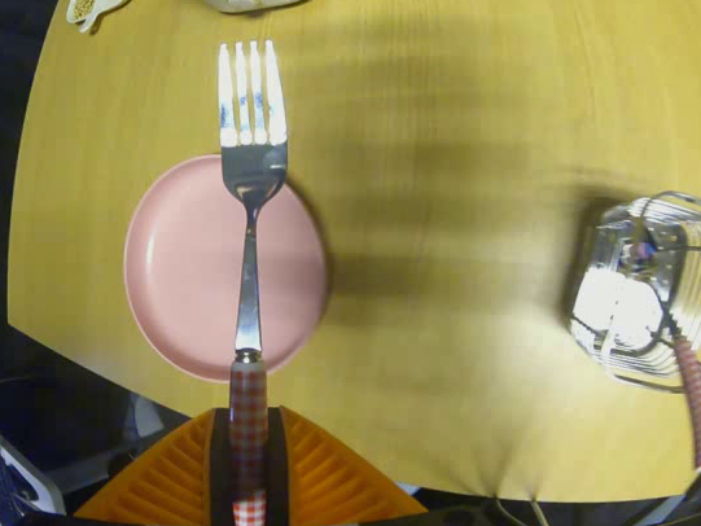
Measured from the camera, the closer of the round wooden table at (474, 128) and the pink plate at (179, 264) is the round wooden table.
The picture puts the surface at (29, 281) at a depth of 19 inches.
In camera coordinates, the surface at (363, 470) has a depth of 4 inches.
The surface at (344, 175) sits 13 inches from the camera.
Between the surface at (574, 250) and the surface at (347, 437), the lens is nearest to the surface at (574, 250).
